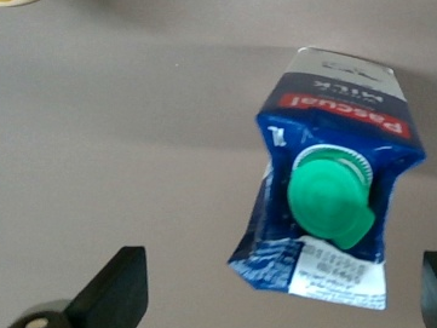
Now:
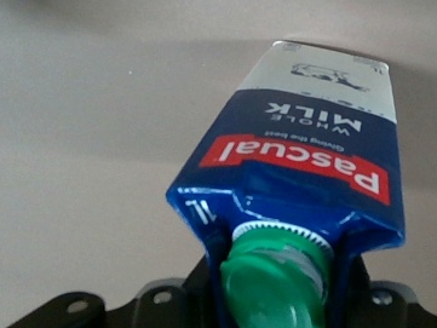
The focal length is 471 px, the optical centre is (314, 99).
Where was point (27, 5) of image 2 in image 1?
[92, 6]
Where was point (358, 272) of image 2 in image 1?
on the gripper
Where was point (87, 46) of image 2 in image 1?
[141, 42]
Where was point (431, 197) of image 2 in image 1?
[431, 178]
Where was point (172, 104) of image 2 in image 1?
[211, 93]
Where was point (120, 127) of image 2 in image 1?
[165, 113]
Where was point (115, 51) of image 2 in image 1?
[165, 46]
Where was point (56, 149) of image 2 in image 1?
[107, 131]
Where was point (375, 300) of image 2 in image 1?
on the gripper
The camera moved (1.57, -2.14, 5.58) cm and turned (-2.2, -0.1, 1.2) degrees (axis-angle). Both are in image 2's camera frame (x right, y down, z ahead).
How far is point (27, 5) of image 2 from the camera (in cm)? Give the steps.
Match in image 1: (92, 6)
Lens distortion: small
Without the rotation = (92, 6) rotated by (2.2, 0.1, -1.2) degrees = (89, -8)
Disparity in x = 89 - 27 = 62 px
Pixels from centre = 89 - 314 = -225 px
Depth = (focal length · move right - pixels from centre · move ahead) / disparity = (471 · 1.57 - (-225) · 5.58) / 62 = (739.47 - (-1255.5)) / 62 = 1994.97 / 62 = 32.2 cm
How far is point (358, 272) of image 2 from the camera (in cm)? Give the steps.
Match in image 1: it moves with the camera, so can't triangulate
Depth ≈ 13.2 cm
